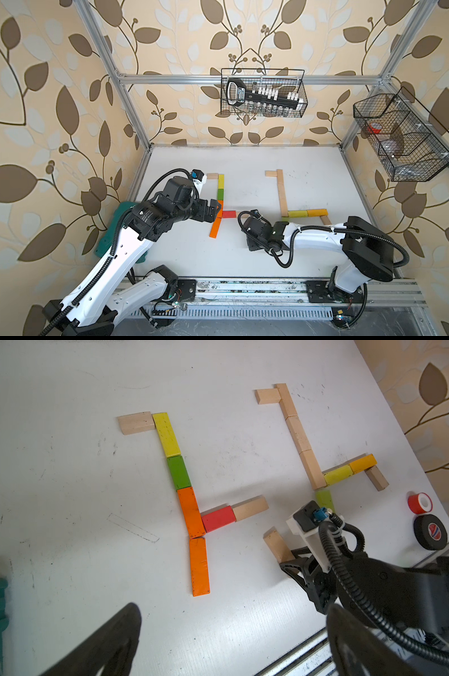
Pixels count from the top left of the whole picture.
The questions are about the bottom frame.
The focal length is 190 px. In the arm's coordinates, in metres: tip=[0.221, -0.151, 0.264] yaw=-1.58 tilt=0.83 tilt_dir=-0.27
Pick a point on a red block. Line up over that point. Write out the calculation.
Red block: at (219, 518)
Spot straight below the gripper: (194, 586)
Offset right in the picture ≈ 0.036 m
Offset up in the picture ≈ 0.109 m
Picture right, in the arm's axes = (cos(yaw), sin(yaw)) = (cos(-1.58), sin(-1.58)) = (-0.009, -1.000)
Picture up, in the arm's axes = (-sin(yaw), cos(yaw)) = (1.000, -0.009)
Move = offset right * picture right + offset up * picture up = 0.036 * (-0.009, -1.000) + 0.109 * (1.000, -0.009) = (0.109, -0.037) m
Goal = tip + move = (0.221, -0.151) + (0.109, -0.037) = (0.330, -0.188) m
Distance to move = sqrt(0.109^2 + (-0.037)^2) = 0.115 m
Lined up to begin with (within 0.02 m)? 0.115 >= 0.02, so no
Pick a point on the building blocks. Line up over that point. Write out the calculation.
Building blocks: at (191, 512)
Spot straight below the gripper: (194, 586)
Offset right in the picture ≈ -0.013 m
Offset up in the picture ≈ 0.118 m
Picture right, in the arm's axes = (cos(yaw), sin(yaw)) = (cos(-1.58), sin(-1.58)) = (-0.009, -1.000)
Picture up, in the arm's axes = (-sin(yaw), cos(yaw)) = (1.000, -0.009)
Move = offset right * picture right + offset up * picture up = -0.013 * (-0.009, -1.000) + 0.118 * (1.000, -0.009) = (0.118, 0.012) m
Goal = tip + move = (0.221, -0.151) + (0.118, 0.012) = (0.339, -0.139) m
Distance to move = sqrt(0.118^2 + 0.012^2) = 0.119 m
Lined up to begin with (within 0.02 m)? 0.119 >= 0.02, so no
